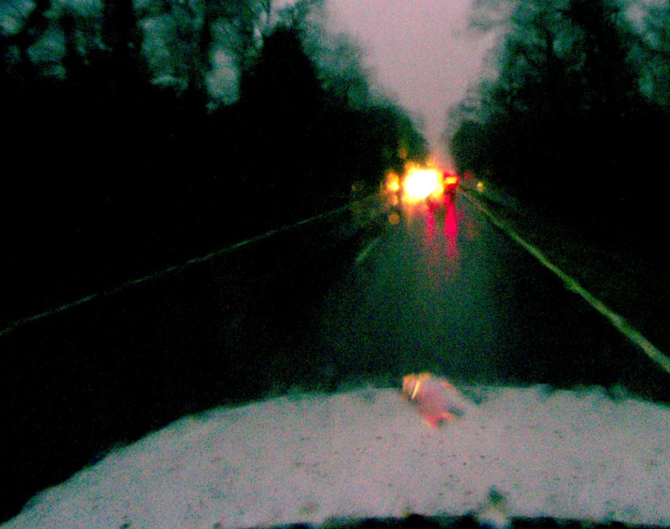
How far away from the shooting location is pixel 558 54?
38723 mm

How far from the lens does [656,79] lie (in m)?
20.1

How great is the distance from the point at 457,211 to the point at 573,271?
21101mm

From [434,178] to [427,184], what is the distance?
0.51m

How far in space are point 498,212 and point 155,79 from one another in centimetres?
1470

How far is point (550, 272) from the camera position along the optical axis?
336 inches

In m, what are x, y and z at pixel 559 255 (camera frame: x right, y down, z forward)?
(4.19, -0.11, 10.22)

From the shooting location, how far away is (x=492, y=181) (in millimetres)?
35956

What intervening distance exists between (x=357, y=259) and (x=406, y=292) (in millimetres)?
2888

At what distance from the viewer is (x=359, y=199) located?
38.0m

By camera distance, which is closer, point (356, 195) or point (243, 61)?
point (243, 61)

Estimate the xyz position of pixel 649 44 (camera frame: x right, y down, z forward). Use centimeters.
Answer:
(1354, -925, 2171)

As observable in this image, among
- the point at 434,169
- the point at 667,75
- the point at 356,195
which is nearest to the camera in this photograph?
the point at 667,75

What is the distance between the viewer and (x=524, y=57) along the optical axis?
40.6 m

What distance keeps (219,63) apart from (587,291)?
26.9 m

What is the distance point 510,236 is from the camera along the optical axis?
1396 cm

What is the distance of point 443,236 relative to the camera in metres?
29.6

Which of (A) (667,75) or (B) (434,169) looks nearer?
(A) (667,75)

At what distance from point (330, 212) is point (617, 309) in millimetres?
19480

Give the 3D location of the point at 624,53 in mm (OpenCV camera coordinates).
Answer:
(13251, -9466, 23415)

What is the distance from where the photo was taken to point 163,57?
28830 mm

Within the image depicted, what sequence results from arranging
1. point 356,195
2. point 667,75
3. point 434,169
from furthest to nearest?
point 356,195 > point 434,169 > point 667,75
